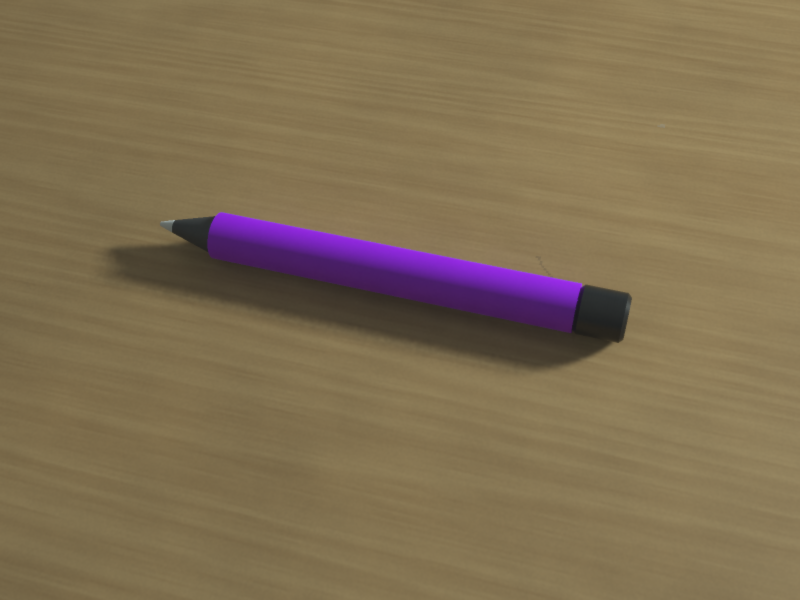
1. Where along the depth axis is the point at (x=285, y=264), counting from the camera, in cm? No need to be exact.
26 centimetres
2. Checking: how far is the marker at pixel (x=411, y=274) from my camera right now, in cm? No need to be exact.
25 centimetres
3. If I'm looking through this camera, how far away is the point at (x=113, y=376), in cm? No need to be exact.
25 centimetres
